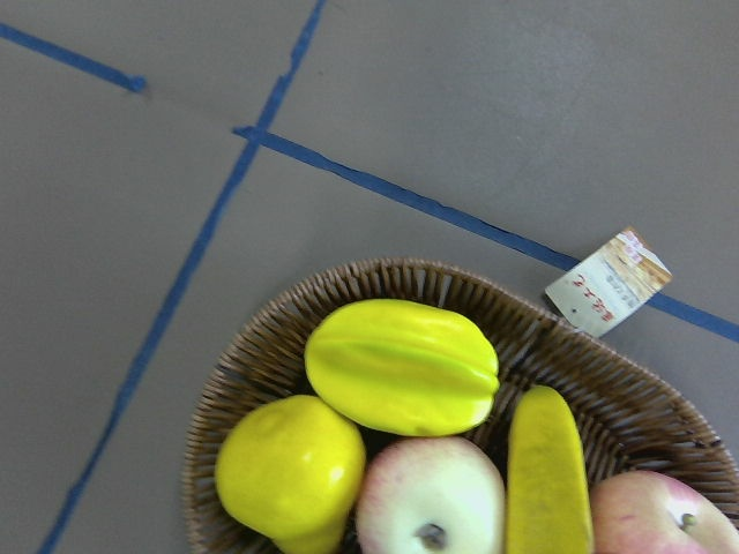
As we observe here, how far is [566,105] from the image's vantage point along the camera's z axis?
0.357 metres

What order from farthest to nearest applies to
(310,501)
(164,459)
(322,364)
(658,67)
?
(658,67) > (164,459) > (322,364) > (310,501)

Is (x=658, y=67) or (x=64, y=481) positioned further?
(x=658, y=67)

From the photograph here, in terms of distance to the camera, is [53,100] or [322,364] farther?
[53,100]

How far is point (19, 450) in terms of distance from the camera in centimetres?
34.0

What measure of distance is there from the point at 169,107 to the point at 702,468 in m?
0.396

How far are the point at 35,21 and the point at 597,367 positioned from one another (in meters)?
0.443

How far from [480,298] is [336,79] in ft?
0.596

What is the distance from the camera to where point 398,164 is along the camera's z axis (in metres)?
0.355

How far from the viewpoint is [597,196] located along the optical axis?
34.7 centimetres

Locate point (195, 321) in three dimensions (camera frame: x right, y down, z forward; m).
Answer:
(-0.114, 0.030, 0.346)

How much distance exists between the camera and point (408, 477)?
255 mm

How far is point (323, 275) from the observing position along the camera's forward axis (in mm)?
303

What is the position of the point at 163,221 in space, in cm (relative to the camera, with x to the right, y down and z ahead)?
(-13.8, -3.6, 35.7)

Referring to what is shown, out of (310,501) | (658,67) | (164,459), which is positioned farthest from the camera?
(658,67)

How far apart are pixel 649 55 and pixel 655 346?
19.5cm

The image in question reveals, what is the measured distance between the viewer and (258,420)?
28.0cm

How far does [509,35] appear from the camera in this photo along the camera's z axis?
0.365m

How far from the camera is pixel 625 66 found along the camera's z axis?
0.359m

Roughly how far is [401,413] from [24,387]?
0.251m

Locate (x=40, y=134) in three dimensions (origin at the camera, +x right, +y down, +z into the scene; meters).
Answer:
(-0.228, -0.098, 0.368)

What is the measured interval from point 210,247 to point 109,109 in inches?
4.87

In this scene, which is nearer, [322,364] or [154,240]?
[322,364]
